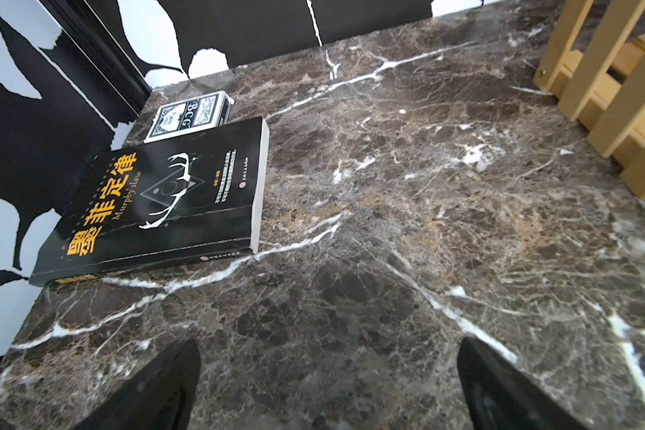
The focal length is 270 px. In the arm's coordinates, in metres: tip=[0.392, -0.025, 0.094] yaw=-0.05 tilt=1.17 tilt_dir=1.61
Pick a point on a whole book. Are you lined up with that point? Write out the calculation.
Whole book: pixel (168, 202)
Going straight down, the gripper lands at: (355, 383)
Gap right in the image: about -0.161 m
Gap up in the image: about 0.135 m
Image right, in the arm's axes = (cos(yaw), sin(yaw)) = (cos(-0.05), sin(-0.05)) = (0.999, -0.050)
Image up, in the arm's axes = (-sin(yaw), cos(yaw)) = (0.050, 0.999)
Move = gap right * image right + gap up * image up = -0.161 * (0.999, -0.050) + 0.135 * (0.050, 0.999) = (-0.154, 0.143) m
Goal = tip + move = (0.392, -0.025) + (-0.154, 0.143) = (0.238, 0.118) m
Distance to move = sqrt((-0.154)^2 + 0.143^2) = 0.210 m
Lined up (within 0.02 m)? 0.210 >= 0.02, so no
